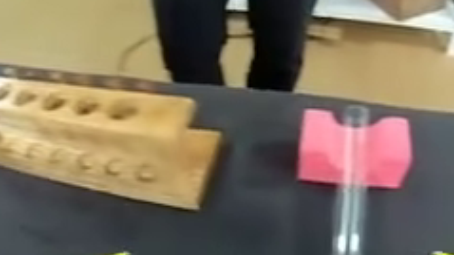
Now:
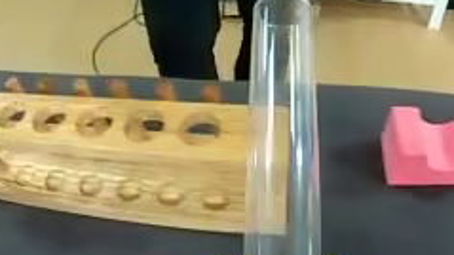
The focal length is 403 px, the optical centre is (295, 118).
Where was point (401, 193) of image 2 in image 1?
[312, 188]
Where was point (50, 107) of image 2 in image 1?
[31, 90]
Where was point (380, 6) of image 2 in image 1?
[400, 31]
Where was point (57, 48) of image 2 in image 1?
[88, 53]
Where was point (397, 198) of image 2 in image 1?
[307, 193]
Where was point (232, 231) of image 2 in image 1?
[157, 201]
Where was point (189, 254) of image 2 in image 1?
[123, 217]
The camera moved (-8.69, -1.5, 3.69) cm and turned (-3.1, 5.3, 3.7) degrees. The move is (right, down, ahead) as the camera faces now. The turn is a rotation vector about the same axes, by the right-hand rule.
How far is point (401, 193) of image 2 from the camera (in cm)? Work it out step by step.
Same point in image 1: (312, 188)
Lens distortion: small
With the camera's turn undone = (312, 188) rotated by (3.1, -5.3, -3.7) degrees = (278, 166)
Disparity in x = 278 − 401 = -123 px
Pixels from centre = 278 − 295 = -17 px
Depth = (focal length × move right − pixels from centre × move ahead) / disparity = (403 × (-8.69) − (-17) × 3.69) / (-123) = (-3502.07 − (-62.73)) / (-123) = -3439.34 / (-123) = 28.0 cm
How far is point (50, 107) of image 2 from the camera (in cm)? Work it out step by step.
Same point in image 1: (31, 90)
Lens distortion: too large to triangulate
Depth by eye ≈ 20.0 cm
